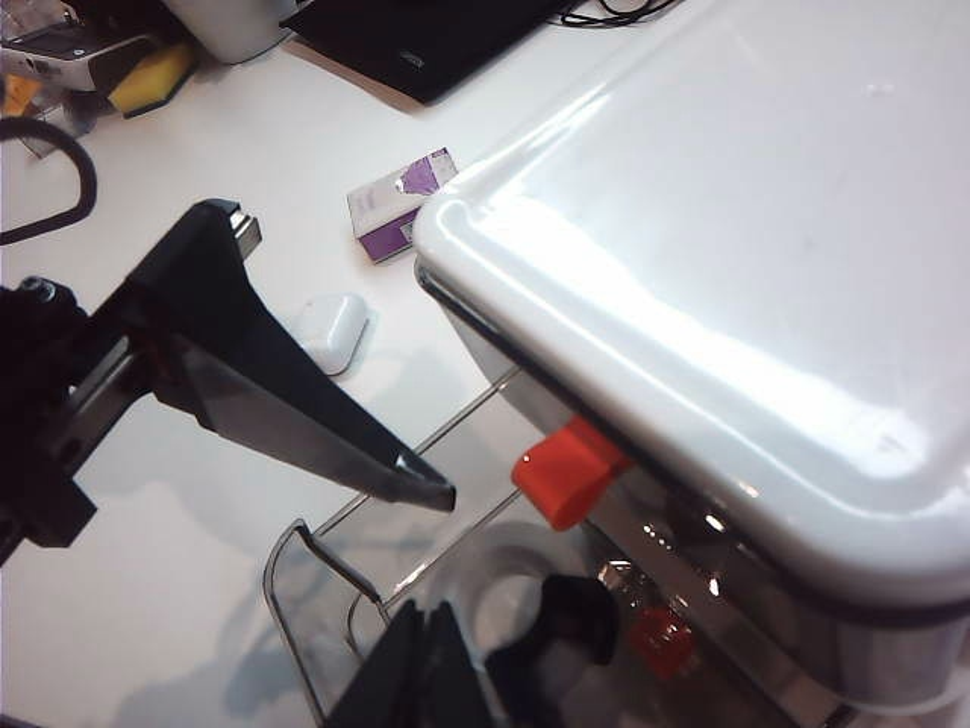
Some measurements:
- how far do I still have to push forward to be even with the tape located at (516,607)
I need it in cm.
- Approx. 10.2 centimeters.
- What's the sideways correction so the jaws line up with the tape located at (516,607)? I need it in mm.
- Right by 15 millimeters.
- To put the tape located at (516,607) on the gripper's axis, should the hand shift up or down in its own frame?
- Down.
